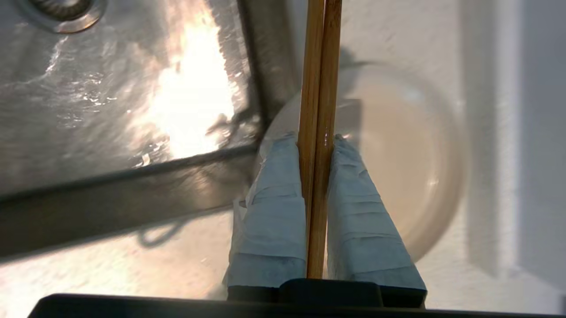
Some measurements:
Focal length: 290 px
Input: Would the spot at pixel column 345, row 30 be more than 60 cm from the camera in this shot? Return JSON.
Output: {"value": false}
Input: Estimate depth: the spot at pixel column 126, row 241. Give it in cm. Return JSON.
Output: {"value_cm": 25.5}
